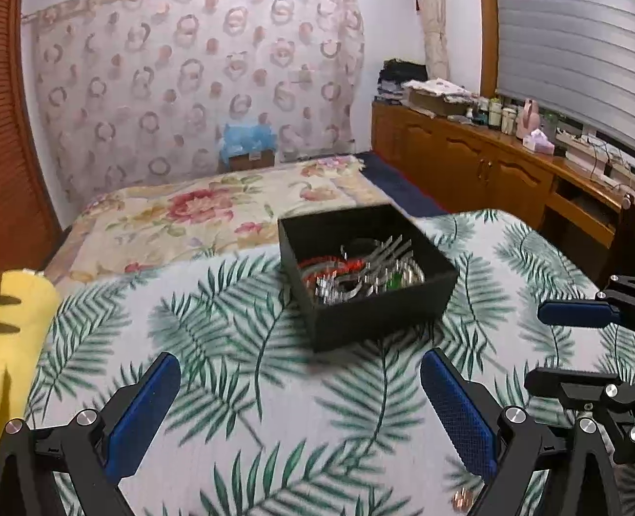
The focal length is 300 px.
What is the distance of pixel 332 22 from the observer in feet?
5.327

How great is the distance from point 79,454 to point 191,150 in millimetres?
2109

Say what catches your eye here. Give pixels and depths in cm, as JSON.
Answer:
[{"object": "wooden sideboard", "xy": [497, 166], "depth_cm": 123.7}, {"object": "black open box", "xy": [380, 308], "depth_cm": 21.7}, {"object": "floral bedspread", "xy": [204, 210], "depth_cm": 105.3}]

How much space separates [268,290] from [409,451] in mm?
194

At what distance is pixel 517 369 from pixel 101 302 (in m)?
0.423

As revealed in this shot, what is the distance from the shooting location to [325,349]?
232 mm

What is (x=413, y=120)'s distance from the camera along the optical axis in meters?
1.744

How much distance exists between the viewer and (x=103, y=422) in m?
0.057

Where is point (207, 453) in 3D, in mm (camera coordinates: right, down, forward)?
(-72, 131, 160)

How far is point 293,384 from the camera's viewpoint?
209 mm

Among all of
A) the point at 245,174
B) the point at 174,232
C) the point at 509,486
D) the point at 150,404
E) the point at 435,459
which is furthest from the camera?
the point at 245,174

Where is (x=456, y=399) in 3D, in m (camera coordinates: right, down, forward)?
(0.044, 0.044, 0.080)

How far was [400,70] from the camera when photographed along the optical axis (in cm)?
178.5

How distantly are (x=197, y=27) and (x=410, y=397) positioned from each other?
213.6 centimetres

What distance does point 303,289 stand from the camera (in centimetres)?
22.5

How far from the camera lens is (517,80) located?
51.59 inches

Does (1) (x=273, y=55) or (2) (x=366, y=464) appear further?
(1) (x=273, y=55)

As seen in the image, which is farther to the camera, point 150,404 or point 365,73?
point 365,73
